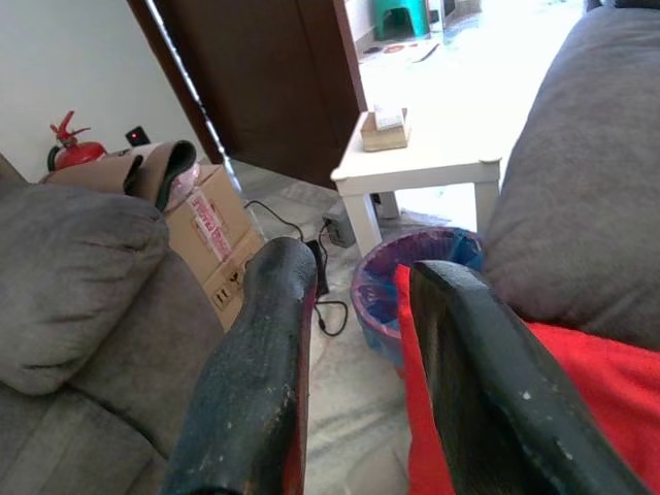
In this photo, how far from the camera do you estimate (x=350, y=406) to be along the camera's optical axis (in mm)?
858

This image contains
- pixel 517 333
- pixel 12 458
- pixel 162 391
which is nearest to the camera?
pixel 517 333

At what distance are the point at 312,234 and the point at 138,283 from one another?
77.9 cm

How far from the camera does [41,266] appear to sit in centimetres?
51.5

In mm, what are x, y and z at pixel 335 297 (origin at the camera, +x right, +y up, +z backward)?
(6, -131, -1091)

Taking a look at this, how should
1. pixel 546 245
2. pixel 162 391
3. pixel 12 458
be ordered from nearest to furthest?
pixel 546 245
pixel 12 458
pixel 162 391

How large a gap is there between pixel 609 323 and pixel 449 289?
0.888 ft

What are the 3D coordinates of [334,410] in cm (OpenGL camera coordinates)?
(0.2, -33.8, -85.9)

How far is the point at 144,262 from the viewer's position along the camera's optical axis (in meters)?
0.562

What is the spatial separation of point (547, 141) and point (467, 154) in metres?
0.421

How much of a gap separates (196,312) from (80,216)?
0.225 metres

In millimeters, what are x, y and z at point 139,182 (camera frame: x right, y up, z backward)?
(-351, 118, -754)

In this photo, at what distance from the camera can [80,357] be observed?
0.513 meters

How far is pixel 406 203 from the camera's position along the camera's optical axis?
1282 millimetres

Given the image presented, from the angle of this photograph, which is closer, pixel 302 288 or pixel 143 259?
pixel 302 288

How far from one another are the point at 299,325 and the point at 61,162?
1485 mm

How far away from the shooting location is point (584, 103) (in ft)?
1.420

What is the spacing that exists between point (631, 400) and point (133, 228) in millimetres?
558

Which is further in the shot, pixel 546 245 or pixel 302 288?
pixel 546 245

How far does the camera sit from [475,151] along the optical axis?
816mm

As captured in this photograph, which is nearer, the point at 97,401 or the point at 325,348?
the point at 97,401

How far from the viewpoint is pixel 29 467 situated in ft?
1.640

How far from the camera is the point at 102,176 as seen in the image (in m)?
0.732
